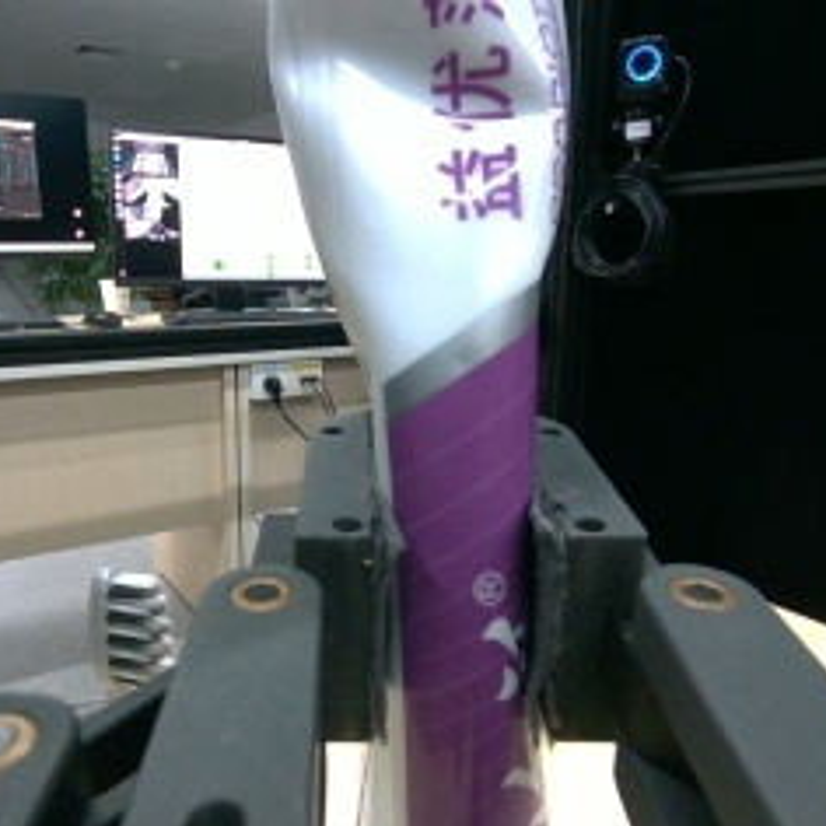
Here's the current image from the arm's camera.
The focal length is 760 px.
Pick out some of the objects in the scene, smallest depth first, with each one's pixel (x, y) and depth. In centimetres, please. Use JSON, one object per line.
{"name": "coiled black cable", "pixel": [624, 190], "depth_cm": 124.3}
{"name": "white power outlet", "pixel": [295, 379], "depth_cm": 164.7}
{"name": "black computer monitor", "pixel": [225, 215], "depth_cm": 181.2}

